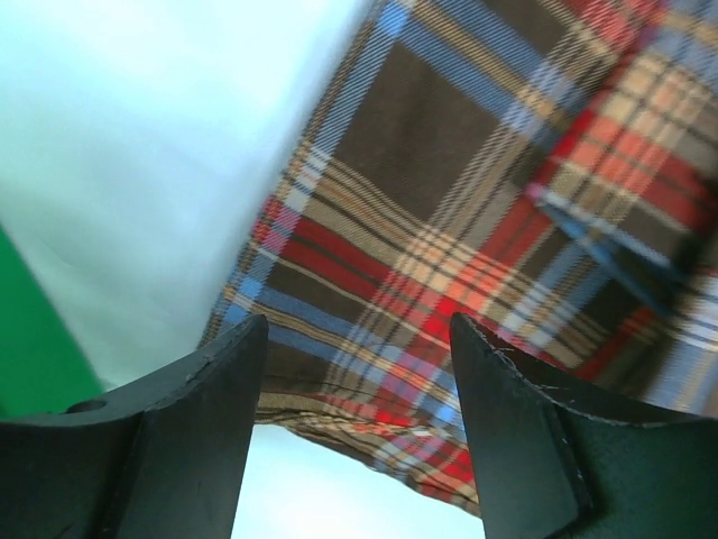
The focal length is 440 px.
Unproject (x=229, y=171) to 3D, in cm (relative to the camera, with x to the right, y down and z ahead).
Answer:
(-5.1, -3.6, 16.3)

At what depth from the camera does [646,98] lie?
0.133 meters

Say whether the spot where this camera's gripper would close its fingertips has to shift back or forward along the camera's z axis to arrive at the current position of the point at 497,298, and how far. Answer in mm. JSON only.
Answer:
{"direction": "forward", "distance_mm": 26}

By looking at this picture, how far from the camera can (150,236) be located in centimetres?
17.5

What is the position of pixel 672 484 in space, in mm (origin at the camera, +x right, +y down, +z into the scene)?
(34, 24, 48)

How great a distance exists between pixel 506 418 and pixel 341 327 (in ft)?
0.314

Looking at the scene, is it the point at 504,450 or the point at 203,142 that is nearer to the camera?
the point at 504,450

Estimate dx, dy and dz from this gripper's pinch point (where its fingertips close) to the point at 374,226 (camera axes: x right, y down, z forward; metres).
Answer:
(0.005, -0.033, 0.013)

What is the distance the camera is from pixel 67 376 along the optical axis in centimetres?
18.7

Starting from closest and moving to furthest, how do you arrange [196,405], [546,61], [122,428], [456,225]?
[122,428]
[196,405]
[546,61]
[456,225]

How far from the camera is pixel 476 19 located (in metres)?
0.131

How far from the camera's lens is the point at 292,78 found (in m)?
0.148

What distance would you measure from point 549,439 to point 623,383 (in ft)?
0.418

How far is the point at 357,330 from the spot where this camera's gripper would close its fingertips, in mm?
33

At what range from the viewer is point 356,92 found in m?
0.141

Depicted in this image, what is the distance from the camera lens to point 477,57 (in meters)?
0.136

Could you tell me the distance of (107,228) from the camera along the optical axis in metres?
0.175

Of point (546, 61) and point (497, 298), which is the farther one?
point (497, 298)

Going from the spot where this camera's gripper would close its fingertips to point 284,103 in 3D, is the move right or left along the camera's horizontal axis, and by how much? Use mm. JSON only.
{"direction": "left", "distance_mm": 26}

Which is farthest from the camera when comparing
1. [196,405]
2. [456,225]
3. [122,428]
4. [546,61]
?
[456,225]

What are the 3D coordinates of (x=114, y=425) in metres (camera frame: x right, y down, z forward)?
(-0.034, 0.021, 0.059)

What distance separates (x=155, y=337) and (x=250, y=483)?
102mm

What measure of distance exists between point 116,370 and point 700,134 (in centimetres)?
24.7

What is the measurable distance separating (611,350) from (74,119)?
222 millimetres

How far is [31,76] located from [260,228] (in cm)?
9.6

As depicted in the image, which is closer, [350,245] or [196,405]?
[196,405]

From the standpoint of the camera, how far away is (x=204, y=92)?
0.152 meters
